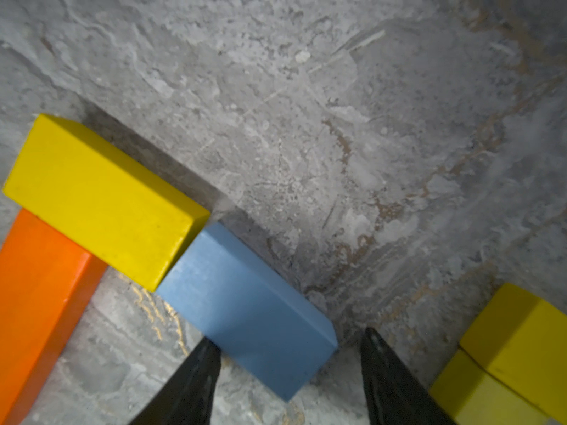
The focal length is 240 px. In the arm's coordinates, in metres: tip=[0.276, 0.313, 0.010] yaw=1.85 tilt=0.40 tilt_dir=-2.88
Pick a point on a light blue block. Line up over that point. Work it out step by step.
Light blue block: at (221, 287)
Where the gripper would land: (293, 344)
Error right in the picture ≈ -0.025 m
Error up in the picture ≈ 0.026 m
Picture right, in the arm's axes = (cos(yaw), sin(yaw)) = (cos(1.85), sin(1.85)) = (-0.276, 0.961)
Picture up, in the arm's axes = (-sin(yaw), cos(yaw)) = (-0.961, -0.276)
Move = error right · picture right + error up · picture up = -0.025 · (-0.276, 0.961) + 0.026 · (-0.961, -0.276) = (-0.018, -0.031) m
Target = tip + move = (0.276, 0.313) + (-0.018, -0.031) = (0.258, 0.282) m
Distance to move = √((-0.018)² + (-0.031)²) = 0.036 m
Lined up before the move (within 0.02 m)? 0.036 ≥ 0.02, so no
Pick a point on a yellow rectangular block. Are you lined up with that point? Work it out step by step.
Yellow rectangular block: at (478, 402)
Where the gripper would land: (293, 344)
Error right in the picture ≈ 0.065 m
Error up in the picture ≈ -0.012 m
Picture right, in the arm's axes = (cos(yaw), sin(yaw)) = (cos(1.85), sin(1.85)) = (-0.276, 0.961)
Picture up, in the arm's axes = (-sin(yaw), cos(yaw)) = (-0.961, -0.276)
Move = error right · picture right + error up · picture up = 0.065 · (-0.276, 0.961) + (-0.012) · (-0.961, -0.276) = (-0.006, 0.066) m
Target = tip + move = (0.276, 0.313) + (-0.006, 0.066) = (0.270, 0.379) m
Distance to move = √((-0.006)² + 0.066²) = 0.066 m
Lined up (within 0.02 m)? 0.066 ≥ 0.02, so no
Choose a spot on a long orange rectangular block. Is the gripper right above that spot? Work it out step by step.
Long orange rectangular block: at (44, 276)
Where the gripper would land: (293, 344)
Error right in the picture ≈ -0.089 m
Error up in the picture ≈ 0.028 m
Picture right, in the arm's axes = (cos(yaw), sin(yaw)) = (cos(1.85), sin(1.85)) = (-0.276, 0.961)
Picture up, in the arm's axes = (-sin(yaw), cos(yaw)) = (-0.961, -0.276)
Move = error right · picture right + error up · picture up = -0.089 · (-0.276, 0.961) + 0.028 · (-0.961, -0.276) = (-0.002, -0.093) m
Target = tip + move = (0.276, 0.313) + (-0.002, -0.093) = (0.274, 0.220) m
Distance to move = √((-0.002)² + (-0.093)²) = 0.093 m
Lined up (within 0.02 m)? 0.093 ≥ 0.02, so no
